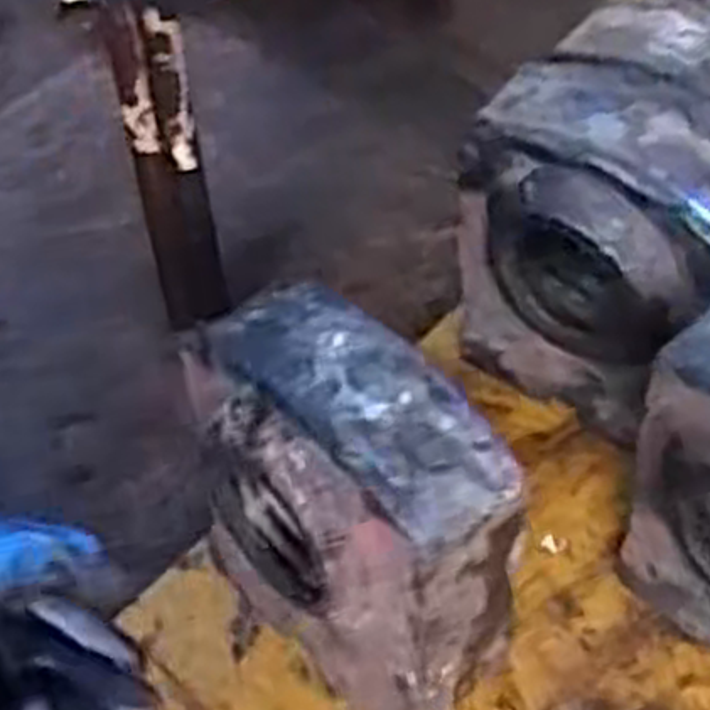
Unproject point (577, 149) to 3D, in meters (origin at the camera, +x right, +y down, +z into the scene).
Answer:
(0.102, -0.094, 0.614)

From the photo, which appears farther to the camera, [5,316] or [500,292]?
[5,316]

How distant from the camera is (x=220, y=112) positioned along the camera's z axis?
0.910m

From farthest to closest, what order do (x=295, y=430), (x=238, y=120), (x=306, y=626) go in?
(x=238, y=120)
(x=306, y=626)
(x=295, y=430)

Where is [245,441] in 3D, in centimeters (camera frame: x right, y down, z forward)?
(-4.5, 3.5, 54.4)

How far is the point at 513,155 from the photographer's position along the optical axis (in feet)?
2.093

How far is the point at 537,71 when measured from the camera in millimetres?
666

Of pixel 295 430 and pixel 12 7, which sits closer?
pixel 295 430

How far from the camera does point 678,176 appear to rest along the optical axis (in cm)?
59.7

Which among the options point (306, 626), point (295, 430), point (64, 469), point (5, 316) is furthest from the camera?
point (5, 316)

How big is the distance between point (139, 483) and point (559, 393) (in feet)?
0.771

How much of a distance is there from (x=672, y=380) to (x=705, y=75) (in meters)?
0.168

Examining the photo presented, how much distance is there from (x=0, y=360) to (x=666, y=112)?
1.346 ft

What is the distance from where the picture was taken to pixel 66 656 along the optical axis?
0.553m

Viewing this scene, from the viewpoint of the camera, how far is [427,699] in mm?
594

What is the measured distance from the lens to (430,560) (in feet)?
1.675

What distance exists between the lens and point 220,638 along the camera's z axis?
2.194 feet

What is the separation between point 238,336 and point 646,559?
23.2 cm

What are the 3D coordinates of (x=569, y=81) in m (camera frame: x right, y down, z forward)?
(0.104, -0.132, 0.652)

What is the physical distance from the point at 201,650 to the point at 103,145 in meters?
0.376

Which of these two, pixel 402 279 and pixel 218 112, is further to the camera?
pixel 218 112

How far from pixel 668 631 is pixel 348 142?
1.336 feet

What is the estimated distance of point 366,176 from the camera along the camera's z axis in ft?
2.850
